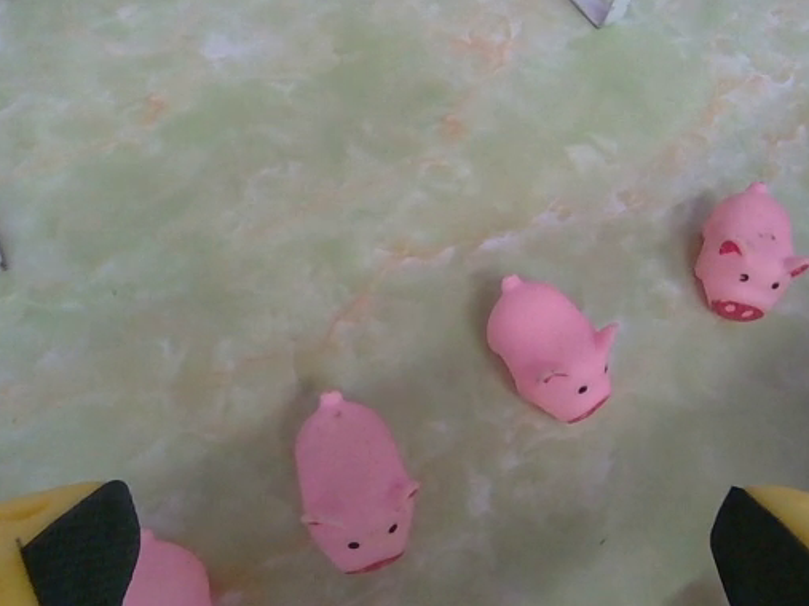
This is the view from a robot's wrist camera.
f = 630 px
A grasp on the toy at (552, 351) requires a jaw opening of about 44 mm.
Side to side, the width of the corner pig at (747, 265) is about 36 mm.
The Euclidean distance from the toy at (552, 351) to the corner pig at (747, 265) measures 80 mm.
